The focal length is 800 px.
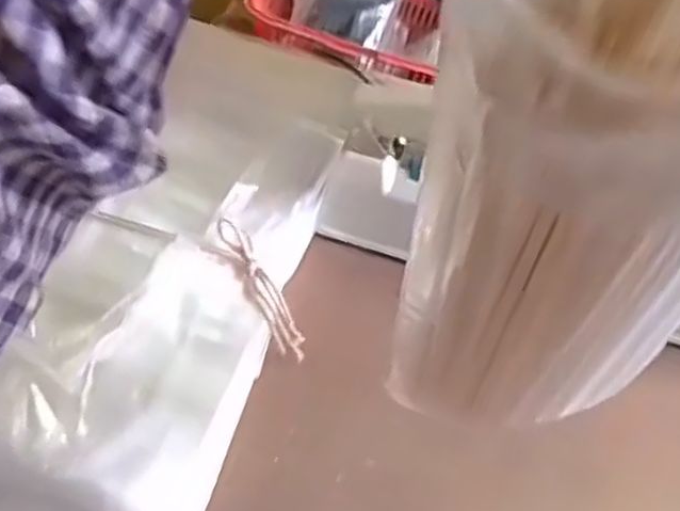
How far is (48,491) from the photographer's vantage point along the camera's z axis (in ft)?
1.542

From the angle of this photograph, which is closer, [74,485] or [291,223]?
[74,485]

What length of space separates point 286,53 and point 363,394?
1.140 ft

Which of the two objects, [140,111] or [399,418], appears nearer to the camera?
[140,111]

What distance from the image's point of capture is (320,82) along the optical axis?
786 millimetres

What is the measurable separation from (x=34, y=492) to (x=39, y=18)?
0.373 meters

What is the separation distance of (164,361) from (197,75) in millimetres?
309

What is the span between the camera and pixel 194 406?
515 mm

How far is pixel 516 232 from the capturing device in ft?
0.891

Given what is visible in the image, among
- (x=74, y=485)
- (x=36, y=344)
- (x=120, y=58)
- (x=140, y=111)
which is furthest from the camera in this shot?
(x=36, y=344)

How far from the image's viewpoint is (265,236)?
653 millimetres

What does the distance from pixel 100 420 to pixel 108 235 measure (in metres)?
0.180

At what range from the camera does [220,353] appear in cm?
54.5

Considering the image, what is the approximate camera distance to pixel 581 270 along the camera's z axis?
11.04 inches

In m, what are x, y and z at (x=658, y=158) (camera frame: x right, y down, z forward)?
(0.087, -0.026, 0.232)

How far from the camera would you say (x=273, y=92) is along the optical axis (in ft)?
2.533

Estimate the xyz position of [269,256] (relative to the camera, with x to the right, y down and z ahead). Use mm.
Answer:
(-60, 2, 652)

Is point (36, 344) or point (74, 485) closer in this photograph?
point (74, 485)

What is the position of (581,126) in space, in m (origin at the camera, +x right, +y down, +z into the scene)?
(0.066, -0.035, 0.229)

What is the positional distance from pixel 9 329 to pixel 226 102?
561mm

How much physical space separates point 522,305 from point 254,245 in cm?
36.0

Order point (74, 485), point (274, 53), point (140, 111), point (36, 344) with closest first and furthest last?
point (140, 111) → point (74, 485) → point (36, 344) → point (274, 53)

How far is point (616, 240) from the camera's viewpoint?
0.869 ft
